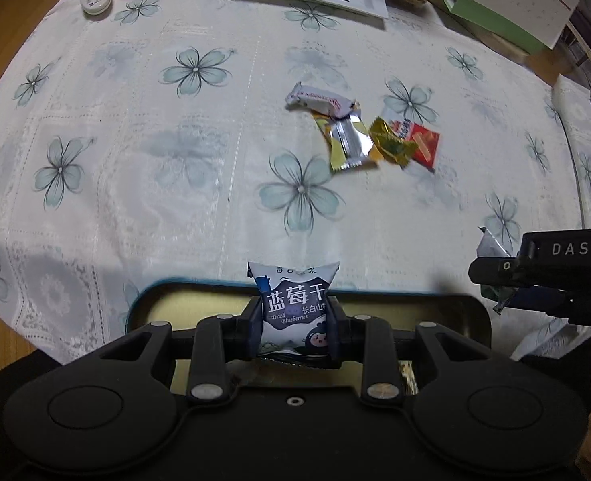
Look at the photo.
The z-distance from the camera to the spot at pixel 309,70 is 30 centimetres.
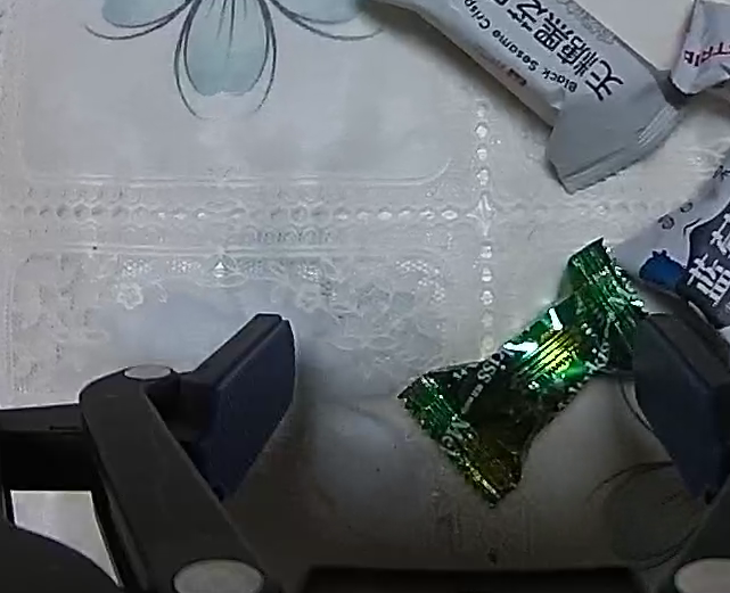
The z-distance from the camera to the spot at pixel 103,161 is 20 centimetres.
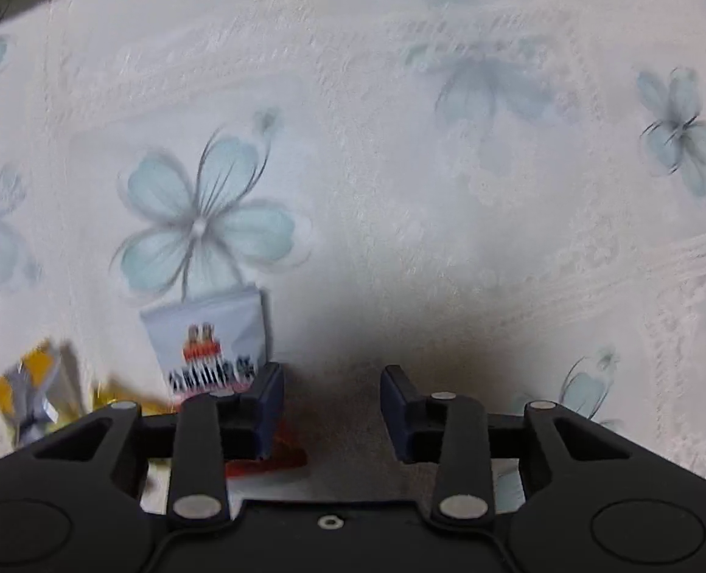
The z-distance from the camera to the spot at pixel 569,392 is 18 centimetres.
